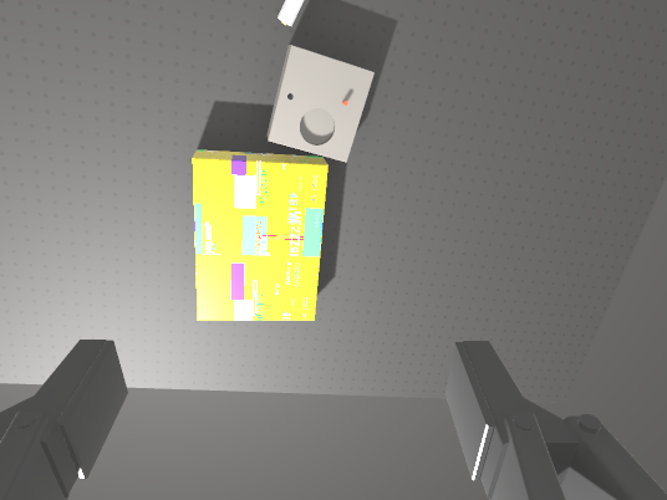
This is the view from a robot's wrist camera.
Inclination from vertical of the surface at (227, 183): 90°
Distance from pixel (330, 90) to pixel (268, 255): 16.6cm
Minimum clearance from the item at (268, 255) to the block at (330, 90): 0.6cm
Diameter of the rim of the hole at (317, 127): 3.3cm
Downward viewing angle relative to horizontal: 66°
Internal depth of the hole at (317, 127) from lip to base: 0.7cm
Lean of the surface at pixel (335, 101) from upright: 89°
